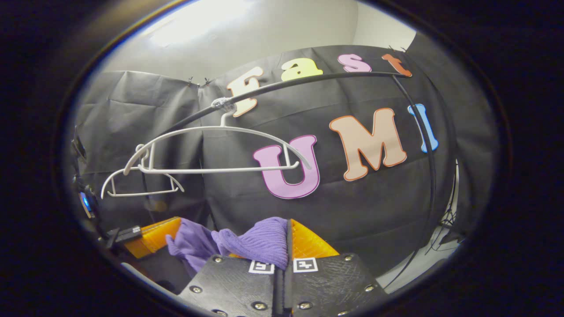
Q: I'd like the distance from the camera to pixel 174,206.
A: 500 mm
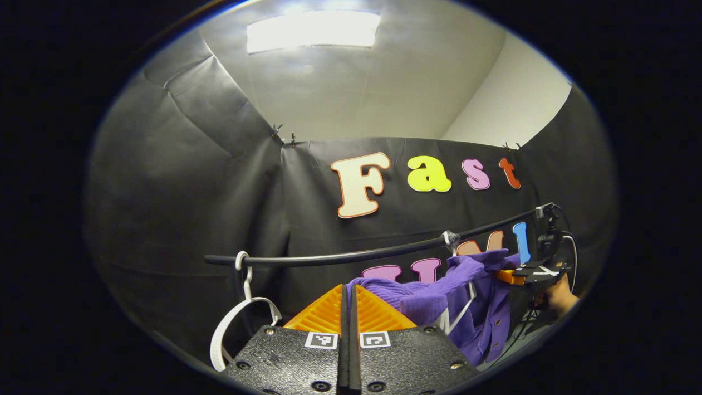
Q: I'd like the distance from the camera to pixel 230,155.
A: 424 mm
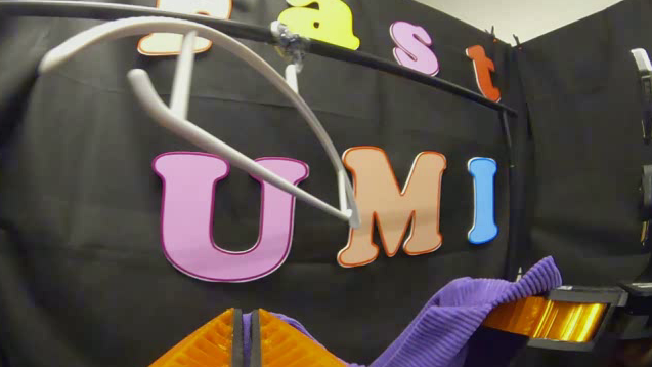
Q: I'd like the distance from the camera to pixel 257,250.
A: 600 mm
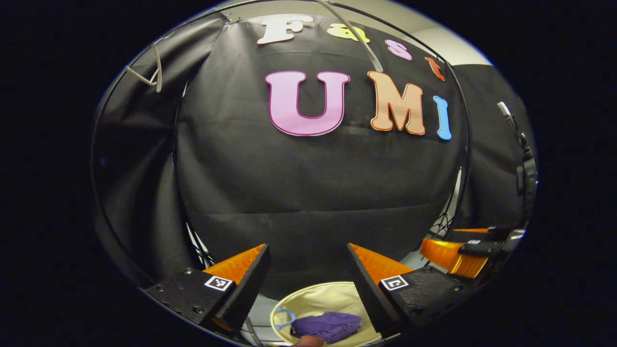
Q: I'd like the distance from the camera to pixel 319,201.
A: 522 mm
